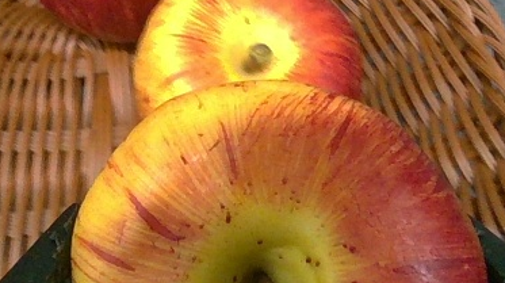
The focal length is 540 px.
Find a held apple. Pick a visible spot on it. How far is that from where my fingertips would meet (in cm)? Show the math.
Where the fingertips would meet: pixel (248, 211), depth ≈ 10.2 cm
Held apple: pixel (282, 257), depth ≈ 7.6 cm
Ahead = object depth − fingertip depth = 7.6 − 10.2 = -2.6 cm
Right of the fingertips ≈ 0.2 cm
Down from the fingertips ≈ 0.1 cm
Distance = √(ahead² + right² + down²) = √((-2.6)² + 0.2² + 0.1²) = 2.6 cm
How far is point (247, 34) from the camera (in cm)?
15.2
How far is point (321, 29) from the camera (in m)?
0.153
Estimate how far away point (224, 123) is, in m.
0.076
